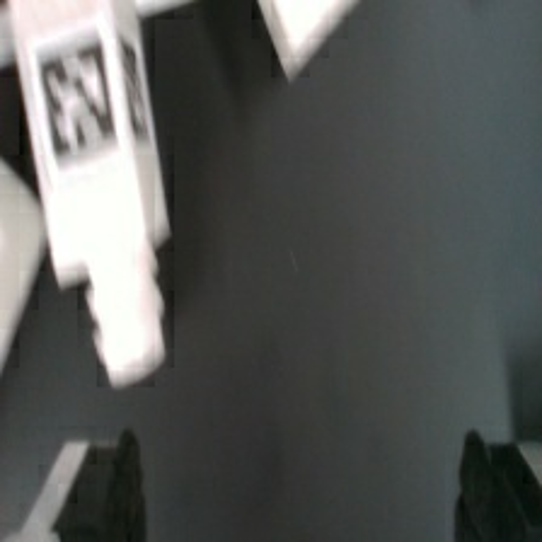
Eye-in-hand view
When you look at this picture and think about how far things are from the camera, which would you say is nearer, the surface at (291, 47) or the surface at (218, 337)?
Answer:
In the depth comparison of the surface at (291, 47) and the surface at (218, 337), the closer one is the surface at (291, 47).
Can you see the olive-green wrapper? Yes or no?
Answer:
no
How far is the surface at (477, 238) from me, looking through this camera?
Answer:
The surface at (477, 238) lies at roughly 16.2 centimetres from the camera.
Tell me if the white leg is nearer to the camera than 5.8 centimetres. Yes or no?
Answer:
no
